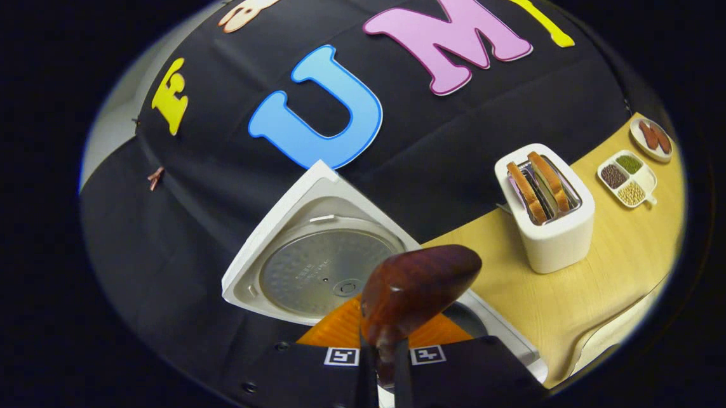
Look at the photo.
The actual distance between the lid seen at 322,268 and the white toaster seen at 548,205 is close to 311 mm.
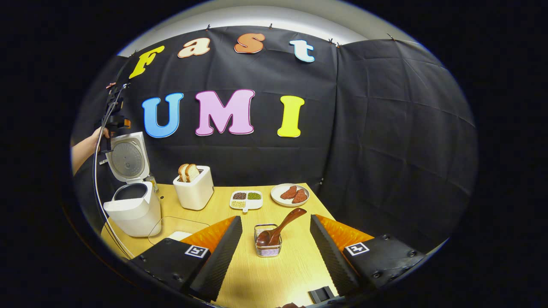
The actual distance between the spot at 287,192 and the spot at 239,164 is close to 362 mm.
